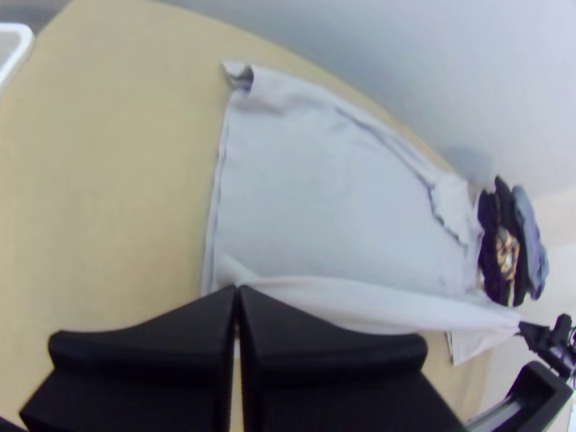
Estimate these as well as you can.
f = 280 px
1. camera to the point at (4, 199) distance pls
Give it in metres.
about 0.148 metres
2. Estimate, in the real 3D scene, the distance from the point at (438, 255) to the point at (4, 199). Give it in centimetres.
about 63.3 centimetres
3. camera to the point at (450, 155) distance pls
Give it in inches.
about 29.2 inches
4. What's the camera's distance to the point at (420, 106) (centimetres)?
about 59.3 centimetres
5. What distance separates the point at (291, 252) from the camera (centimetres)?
about 29.3 centimetres
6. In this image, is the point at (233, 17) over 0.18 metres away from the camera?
yes
